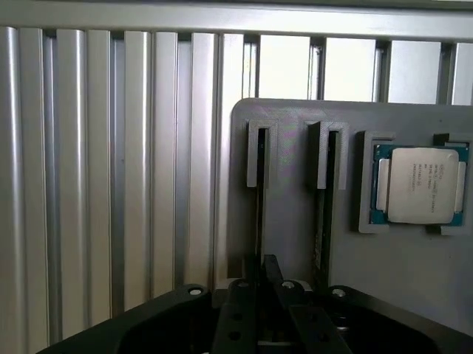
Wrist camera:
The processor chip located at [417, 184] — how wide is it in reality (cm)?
about 5 cm
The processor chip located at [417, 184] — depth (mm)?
about 158 mm
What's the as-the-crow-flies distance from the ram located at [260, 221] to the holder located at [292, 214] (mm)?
about 21 mm
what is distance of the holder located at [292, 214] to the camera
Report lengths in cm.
about 17 cm
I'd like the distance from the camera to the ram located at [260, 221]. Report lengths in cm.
about 17 cm
